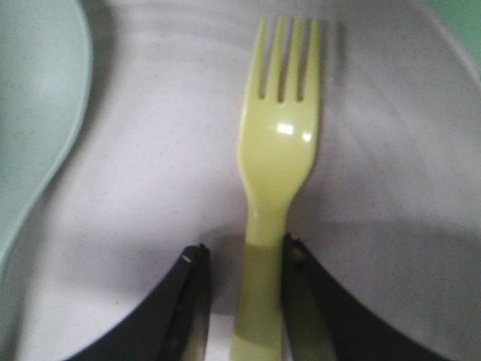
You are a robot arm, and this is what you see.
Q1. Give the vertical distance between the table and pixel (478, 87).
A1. It's 1.8 centimeters up.

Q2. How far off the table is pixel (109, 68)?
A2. It's 0.0 centimeters up.

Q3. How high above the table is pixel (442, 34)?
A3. It's 1.7 centimeters up.

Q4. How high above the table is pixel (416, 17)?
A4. It's 1.6 centimeters up.

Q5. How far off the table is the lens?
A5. It's 12.4 centimeters up.

